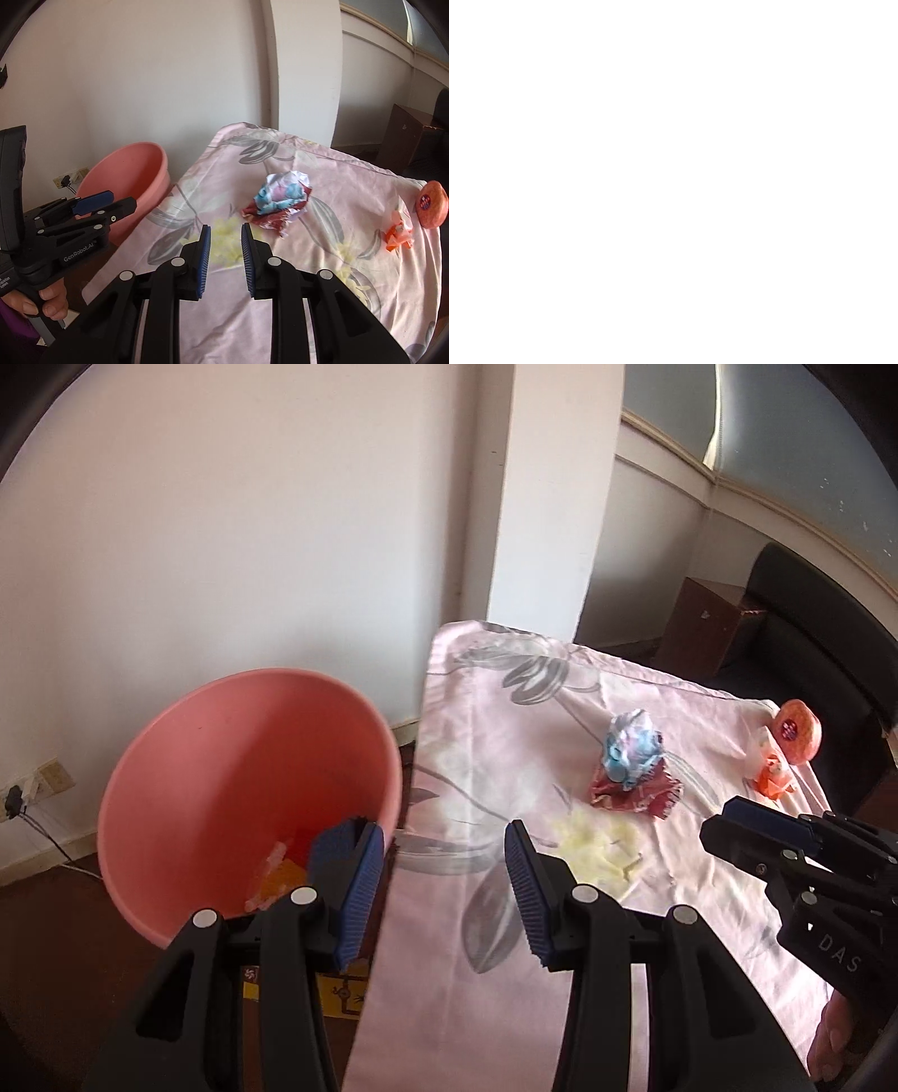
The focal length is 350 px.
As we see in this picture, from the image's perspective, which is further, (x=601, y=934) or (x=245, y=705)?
(x=245, y=705)

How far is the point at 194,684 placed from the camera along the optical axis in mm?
516

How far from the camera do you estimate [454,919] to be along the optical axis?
0.166 m

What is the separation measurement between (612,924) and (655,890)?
165mm

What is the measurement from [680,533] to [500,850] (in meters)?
1.593

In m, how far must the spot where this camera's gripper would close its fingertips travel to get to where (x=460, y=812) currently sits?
0.082

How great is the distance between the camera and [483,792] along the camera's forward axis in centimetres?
22.7

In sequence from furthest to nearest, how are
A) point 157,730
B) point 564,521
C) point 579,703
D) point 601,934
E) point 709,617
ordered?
point 709,617, point 564,521, point 579,703, point 157,730, point 601,934

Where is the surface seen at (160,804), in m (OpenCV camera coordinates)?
(-0.236, 0.049, 0.208)

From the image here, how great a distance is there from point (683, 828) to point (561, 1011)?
16.9cm

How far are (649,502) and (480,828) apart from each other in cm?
131.5

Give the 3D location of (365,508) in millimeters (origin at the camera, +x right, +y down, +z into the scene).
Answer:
(-138, -398, 471)

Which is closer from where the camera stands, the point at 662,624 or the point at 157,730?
the point at 157,730

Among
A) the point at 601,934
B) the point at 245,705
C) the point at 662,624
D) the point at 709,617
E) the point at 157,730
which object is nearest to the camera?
the point at 601,934

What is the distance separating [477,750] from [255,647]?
508 mm

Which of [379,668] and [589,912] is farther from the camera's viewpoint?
[379,668]

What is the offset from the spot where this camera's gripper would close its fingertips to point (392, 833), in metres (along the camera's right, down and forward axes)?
(-0.028, 0.010, 0.039)

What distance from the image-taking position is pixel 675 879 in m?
0.187

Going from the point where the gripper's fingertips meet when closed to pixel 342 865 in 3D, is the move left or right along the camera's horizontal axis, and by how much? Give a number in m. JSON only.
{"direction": "left", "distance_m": 0.030}

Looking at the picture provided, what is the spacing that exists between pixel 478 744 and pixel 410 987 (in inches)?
6.87

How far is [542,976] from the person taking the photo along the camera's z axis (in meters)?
0.148

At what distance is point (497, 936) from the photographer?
6.43 inches

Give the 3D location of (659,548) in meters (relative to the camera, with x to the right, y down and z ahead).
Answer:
(0.847, -0.786, 1.027)

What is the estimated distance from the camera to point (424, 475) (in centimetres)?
46.8

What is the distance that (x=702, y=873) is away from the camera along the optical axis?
189 millimetres

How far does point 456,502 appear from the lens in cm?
53.1

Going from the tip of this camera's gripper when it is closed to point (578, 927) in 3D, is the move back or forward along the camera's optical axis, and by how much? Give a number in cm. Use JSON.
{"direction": "back", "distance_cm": 6.2}
